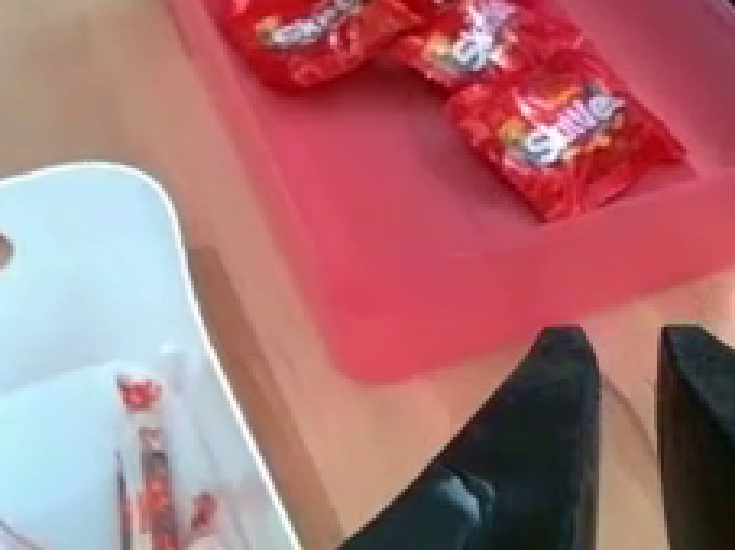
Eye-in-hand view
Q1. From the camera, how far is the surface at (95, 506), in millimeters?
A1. 317 millimeters

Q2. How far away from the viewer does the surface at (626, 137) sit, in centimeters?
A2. 41.3 centimeters

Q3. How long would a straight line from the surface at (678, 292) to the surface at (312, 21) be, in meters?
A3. 0.191 meters

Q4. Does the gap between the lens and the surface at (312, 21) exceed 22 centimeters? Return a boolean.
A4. true

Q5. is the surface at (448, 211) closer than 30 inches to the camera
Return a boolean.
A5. true

